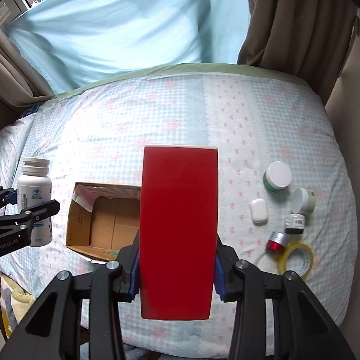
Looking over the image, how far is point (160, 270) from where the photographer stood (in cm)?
8.0

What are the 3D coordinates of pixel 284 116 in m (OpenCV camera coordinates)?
(0.354, -0.218, 0.467)

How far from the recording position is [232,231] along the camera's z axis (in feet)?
1.287

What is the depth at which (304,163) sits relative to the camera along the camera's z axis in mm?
408

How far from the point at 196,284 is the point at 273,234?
1.153 feet

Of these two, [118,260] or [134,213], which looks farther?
[134,213]

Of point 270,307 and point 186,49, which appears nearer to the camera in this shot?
point 270,307

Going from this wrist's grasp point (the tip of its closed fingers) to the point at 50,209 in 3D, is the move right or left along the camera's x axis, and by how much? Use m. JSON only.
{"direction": "left", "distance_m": 0.149}

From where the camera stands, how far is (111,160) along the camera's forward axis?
0.503 metres

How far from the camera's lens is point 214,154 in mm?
90

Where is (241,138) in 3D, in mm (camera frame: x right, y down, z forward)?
(179, -122, 463)

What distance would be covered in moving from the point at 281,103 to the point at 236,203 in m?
0.407

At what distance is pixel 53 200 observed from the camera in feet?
0.538

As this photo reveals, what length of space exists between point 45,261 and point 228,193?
2.163 feet

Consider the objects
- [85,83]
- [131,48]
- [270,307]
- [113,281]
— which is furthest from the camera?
[85,83]

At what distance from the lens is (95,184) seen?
1.231 ft

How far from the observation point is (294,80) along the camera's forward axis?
523 mm

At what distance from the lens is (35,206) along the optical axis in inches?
5.29

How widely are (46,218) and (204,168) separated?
0.182 m

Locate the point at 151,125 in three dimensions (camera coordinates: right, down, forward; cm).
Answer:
(-9.1, -17.5, 52.2)

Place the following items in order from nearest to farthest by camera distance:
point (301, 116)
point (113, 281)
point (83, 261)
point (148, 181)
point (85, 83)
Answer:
point (113, 281) < point (148, 181) < point (83, 261) < point (301, 116) < point (85, 83)

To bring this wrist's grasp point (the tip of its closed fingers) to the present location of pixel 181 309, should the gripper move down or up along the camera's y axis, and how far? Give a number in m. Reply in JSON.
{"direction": "down", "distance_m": 0.031}

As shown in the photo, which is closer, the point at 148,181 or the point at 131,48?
the point at 148,181

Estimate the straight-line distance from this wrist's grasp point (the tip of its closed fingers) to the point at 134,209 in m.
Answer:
0.335

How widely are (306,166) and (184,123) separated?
1.312 feet

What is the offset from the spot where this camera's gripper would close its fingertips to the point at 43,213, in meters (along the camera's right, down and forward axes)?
(-0.152, -0.008, 0.015)

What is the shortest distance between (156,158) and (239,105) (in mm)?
523
